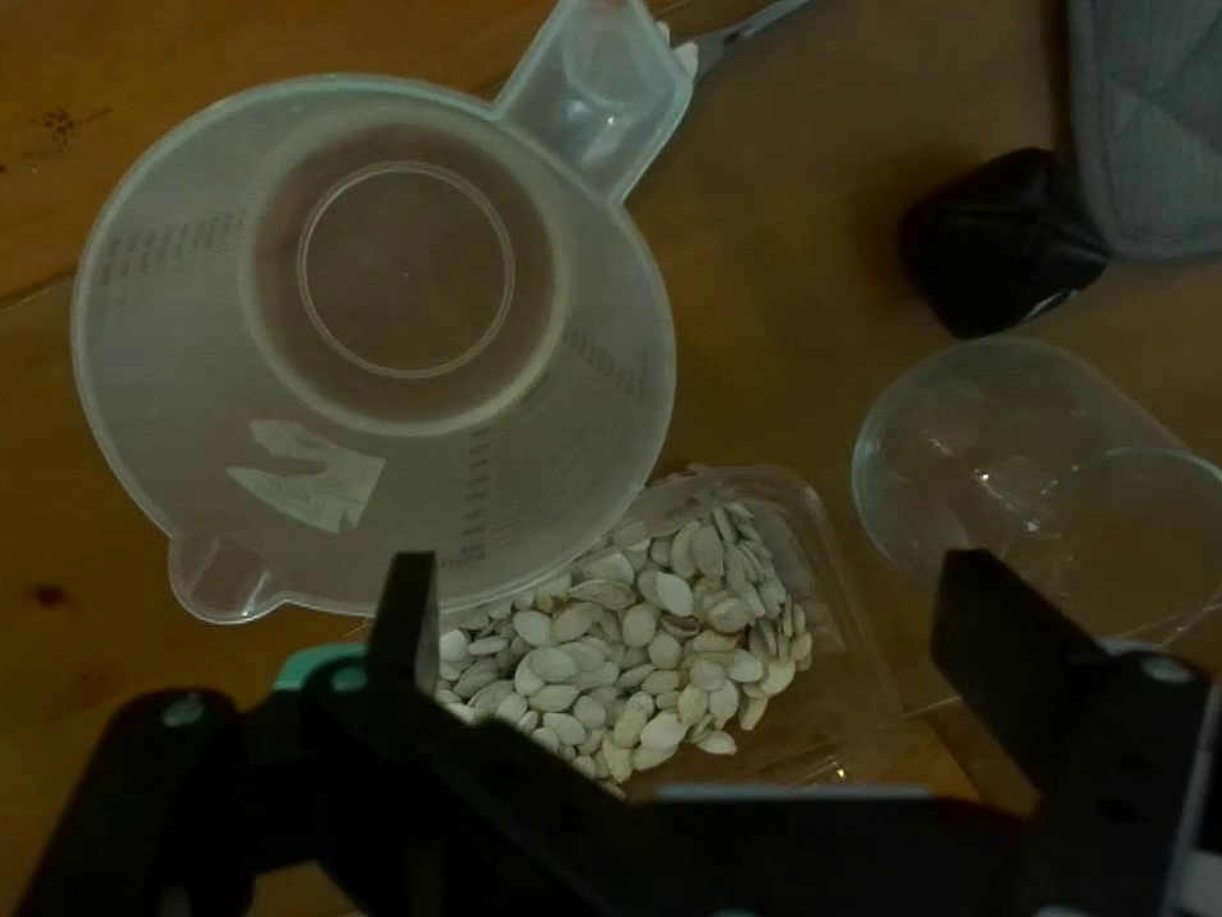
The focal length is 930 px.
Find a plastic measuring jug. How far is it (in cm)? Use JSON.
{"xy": [372, 329], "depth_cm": 32.9}
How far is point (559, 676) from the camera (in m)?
0.34
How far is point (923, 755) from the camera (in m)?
0.40
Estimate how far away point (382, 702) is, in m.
0.11
